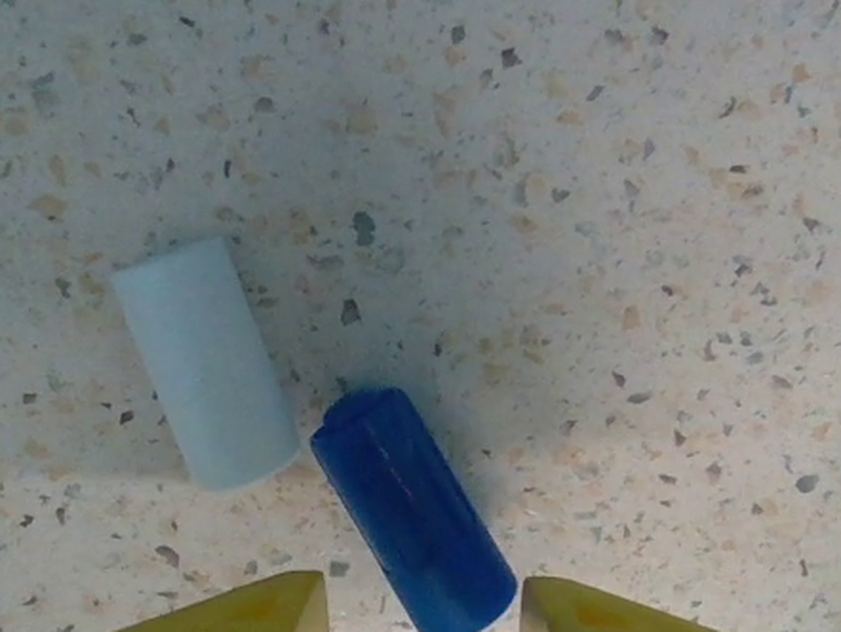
(1) Making a two-panel strip of the white cap located at 204,360 and the blue cap located at 413,513 arranged as they are in the photo, which panel goes on the right, the blue cap located at 413,513 or the white cap located at 204,360?
Solution: the blue cap
(2) A scan reads the image's pixels row by row starting from the bottom. Which does it reach first, the blue cap located at 413,513 or the white cap located at 204,360?
Solution: the blue cap
(3) For a person facing the camera, which one is on their right, the blue cap located at 413,513 or the white cap located at 204,360?
Solution: the white cap
